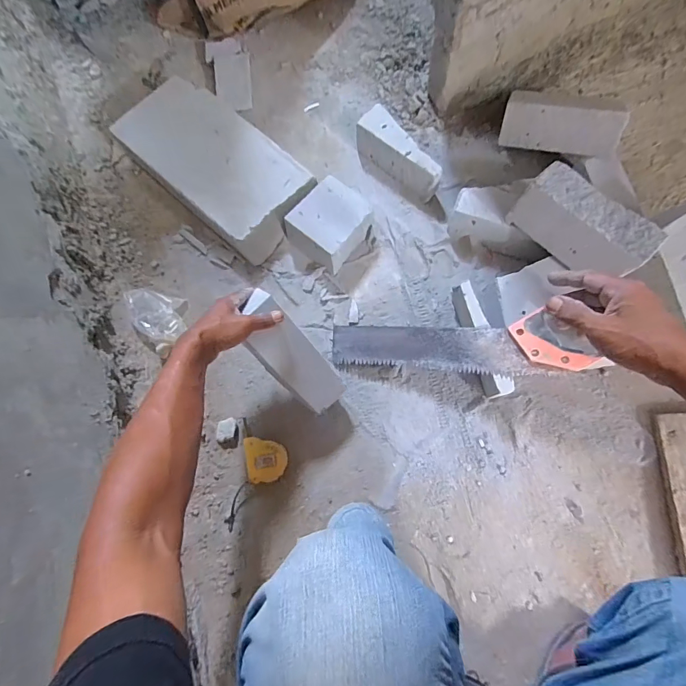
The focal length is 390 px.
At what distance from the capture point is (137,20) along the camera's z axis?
97.5 centimetres

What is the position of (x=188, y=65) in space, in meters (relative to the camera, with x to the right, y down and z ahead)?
(-0.360, -0.646, 0.912)

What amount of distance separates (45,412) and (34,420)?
0.064ft

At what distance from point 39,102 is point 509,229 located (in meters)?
0.932

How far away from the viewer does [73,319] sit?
55.3 cm

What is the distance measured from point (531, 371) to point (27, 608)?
0.651 metres

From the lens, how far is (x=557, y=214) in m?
0.604

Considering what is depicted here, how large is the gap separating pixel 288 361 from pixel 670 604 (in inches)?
18.23

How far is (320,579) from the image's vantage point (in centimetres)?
22.7

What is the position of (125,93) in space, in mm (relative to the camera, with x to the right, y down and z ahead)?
(-516, -593, 929)

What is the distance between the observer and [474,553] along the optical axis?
0.616 meters

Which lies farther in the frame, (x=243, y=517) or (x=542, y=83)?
(x=542, y=83)

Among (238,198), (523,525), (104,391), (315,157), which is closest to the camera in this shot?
(104,391)

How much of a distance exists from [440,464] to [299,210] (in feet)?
1.684

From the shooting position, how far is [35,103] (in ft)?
2.472

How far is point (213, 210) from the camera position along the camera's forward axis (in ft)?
2.364

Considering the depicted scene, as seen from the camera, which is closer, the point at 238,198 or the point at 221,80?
the point at 238,198

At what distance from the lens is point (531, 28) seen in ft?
2.346

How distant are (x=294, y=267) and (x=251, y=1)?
610 mm

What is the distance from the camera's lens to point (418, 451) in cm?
65.8

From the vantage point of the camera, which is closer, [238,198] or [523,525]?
[523,525]

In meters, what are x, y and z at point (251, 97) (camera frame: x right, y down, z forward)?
(-0.204, -0.551, 0.878)

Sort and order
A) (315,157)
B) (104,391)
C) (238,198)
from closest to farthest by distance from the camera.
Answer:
(104,391), (238,198), (315,157)
